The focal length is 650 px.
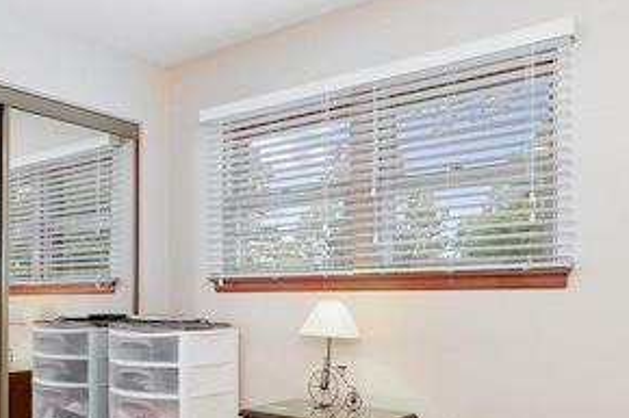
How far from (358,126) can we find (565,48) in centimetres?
97

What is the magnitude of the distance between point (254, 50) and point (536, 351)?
87.6 inches

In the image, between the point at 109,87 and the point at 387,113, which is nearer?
the point at 387,113

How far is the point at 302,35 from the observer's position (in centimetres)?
361

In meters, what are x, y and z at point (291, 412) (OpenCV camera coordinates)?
(-0.10, 0.92, 2.83)

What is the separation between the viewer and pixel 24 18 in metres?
3.43

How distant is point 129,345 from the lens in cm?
335

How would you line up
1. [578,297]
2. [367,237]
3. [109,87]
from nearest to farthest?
[578,297], [367,237], [109,87]

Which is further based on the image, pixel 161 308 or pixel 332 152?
pixel 161 308

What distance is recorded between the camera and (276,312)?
3.49 m

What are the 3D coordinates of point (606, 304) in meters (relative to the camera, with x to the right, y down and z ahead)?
(1.12, 0.38, 2.54)

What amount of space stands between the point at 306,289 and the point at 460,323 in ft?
2.82

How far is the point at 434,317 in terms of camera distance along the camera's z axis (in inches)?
116

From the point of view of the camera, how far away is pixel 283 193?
11.6 ft

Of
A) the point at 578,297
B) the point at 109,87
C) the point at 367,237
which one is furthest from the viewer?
the point at 109,87

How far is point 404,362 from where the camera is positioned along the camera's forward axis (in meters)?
3.00

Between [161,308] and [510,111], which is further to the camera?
[161,308]

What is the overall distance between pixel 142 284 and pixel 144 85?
47.6 inches

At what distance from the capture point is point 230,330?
350 cm

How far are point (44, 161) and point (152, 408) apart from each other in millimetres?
1435

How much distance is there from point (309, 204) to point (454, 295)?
3.05ft

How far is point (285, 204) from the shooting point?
3.53 metres

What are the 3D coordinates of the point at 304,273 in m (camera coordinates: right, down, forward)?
(-0.05, 0.35, 3.37)
